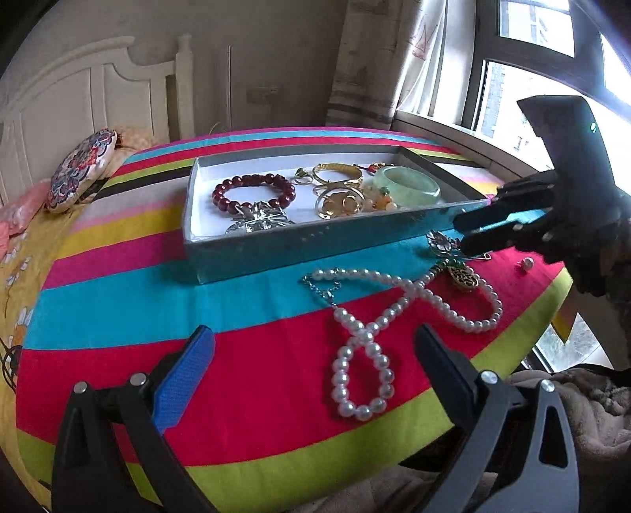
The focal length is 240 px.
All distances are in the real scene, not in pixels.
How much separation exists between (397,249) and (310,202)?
9.3cm

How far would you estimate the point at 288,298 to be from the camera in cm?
14.6

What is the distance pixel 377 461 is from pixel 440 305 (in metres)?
0.100

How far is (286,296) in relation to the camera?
0.479ft

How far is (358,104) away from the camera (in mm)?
841

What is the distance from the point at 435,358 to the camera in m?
0.086

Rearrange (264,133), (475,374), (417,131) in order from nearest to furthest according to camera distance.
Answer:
(475,374), (264,133), (417,131)

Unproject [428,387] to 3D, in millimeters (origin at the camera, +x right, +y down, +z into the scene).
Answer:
(59, 66, 104)

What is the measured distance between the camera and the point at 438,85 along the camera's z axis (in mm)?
701

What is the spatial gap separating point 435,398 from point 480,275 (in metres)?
0.122

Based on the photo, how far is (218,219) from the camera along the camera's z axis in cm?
19.8

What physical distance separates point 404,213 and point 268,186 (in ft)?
0.478

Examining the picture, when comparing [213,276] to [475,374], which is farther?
[213,276]

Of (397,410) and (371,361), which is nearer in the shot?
(397,410)

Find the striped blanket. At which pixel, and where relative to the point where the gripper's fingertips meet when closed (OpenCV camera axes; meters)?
[119,300], offset (-0.136, -0.007, -0.003)

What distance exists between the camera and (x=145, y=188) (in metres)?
0.255

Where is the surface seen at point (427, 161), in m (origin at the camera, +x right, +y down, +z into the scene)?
(0.157, -0.138, 0.292)

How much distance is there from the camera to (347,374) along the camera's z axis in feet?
0.364
